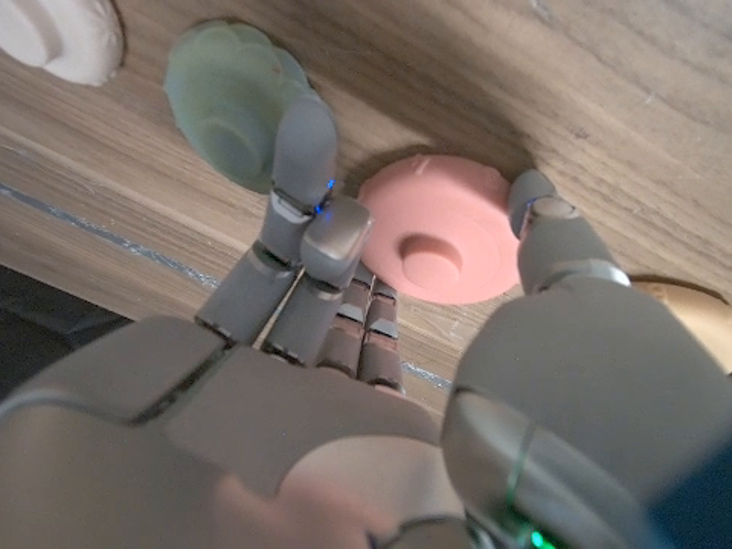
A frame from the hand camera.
### I want to know how far the desk near <726, 139> is from the camera.
~10.4 centimeters

### I want to know how far the spot at <369, 58> is from the camera.
~11.7 centimeters

### I want to know how far the spot at <52, 256> is from the camera.
~37.5 centimeters

### I want to know how far the spot at <447, 333> is from the camera.
~24.6 centimeters

### I want to know how far the spot at <5, 317> is from the camera.
~44.6 centimeters

### I want to know how far the spot at <539, 133> is from the camera.
~11.9 centimeters

### Are the camera and the spot at <72, 235> separated by more than 70 centimeters? True or false?
false

### depth from camera for the spot at <439, 77>
~11.5 centimeters

